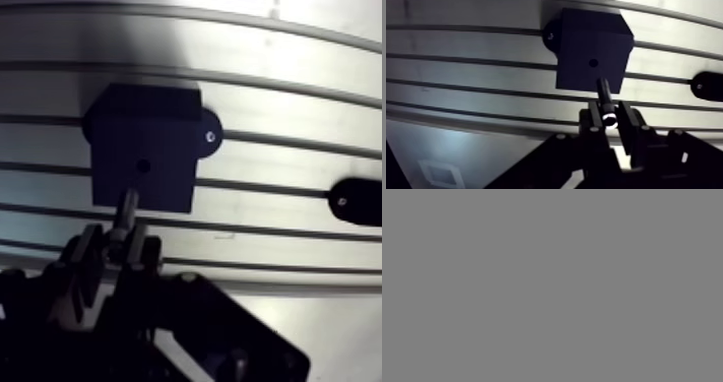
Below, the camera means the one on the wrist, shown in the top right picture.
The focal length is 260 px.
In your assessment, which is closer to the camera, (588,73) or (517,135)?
(588,73)

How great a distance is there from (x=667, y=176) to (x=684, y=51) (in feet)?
0.982

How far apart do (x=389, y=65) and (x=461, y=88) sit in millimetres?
136

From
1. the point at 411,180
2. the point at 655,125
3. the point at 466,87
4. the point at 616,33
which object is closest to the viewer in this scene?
the point at 616,33

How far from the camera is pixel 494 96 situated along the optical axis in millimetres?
387

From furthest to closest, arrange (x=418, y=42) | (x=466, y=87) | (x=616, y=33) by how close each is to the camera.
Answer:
(x=466, y=87), (x=418, y=42), (x=616, y=33)

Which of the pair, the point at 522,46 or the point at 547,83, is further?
the point at 547,83

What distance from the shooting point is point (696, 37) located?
1.027 feet

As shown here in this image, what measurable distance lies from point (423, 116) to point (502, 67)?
7.65 inches

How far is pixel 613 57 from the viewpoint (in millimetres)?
262

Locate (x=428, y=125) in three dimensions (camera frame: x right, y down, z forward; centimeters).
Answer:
(-22.5, 5.6, 41.5)

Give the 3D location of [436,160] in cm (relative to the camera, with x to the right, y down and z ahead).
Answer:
(-24.2, 13.7, 47.3)

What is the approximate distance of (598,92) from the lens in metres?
0.193

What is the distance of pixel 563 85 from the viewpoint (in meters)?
0.285

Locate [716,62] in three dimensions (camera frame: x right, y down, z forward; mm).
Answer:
(250, -48, 334)

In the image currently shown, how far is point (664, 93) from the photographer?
371mm

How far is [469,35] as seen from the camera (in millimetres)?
328

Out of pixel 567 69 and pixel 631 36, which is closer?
pixel 631 36

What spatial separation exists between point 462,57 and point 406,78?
4.64 inches

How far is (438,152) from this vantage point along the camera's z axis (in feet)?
1.501

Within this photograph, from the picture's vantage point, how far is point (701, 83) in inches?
13.60

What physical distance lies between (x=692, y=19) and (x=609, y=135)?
23.2 centimetres

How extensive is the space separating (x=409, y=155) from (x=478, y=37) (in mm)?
325
